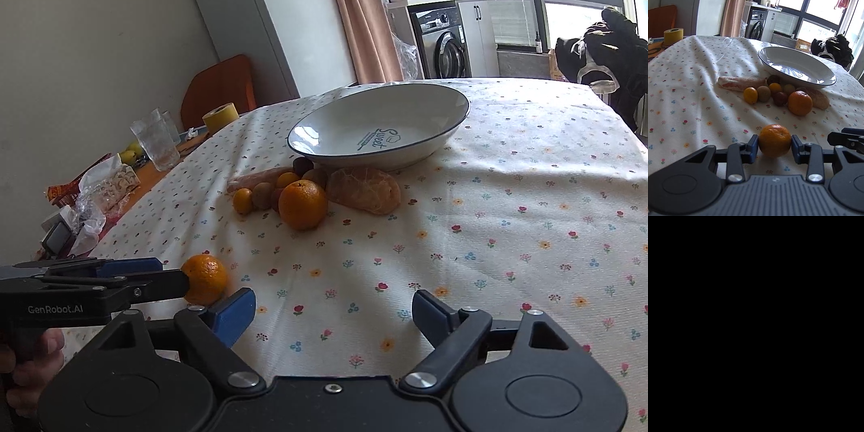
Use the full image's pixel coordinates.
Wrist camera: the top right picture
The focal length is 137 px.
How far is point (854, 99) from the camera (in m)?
0.341
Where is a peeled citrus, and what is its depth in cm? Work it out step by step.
Pixel: (819, 98)
Edges: (805, 87), (827, 108)
Size in pixels = sqrt((827 - 805)^2 + (108 - 87)^2) = 30 px
True size ≈ 6.2 cm
Depth = focal length * true size / size in pixels = 137 * 6.2 / 30 = 28.3 cm
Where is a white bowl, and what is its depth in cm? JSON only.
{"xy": [813, 78], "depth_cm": 35.9}
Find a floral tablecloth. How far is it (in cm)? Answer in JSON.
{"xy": [675, 93], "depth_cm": 18.9}
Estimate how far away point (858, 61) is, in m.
1.165
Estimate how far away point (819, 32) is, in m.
2.489
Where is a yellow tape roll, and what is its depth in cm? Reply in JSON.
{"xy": [673, 36], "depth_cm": 33.4}
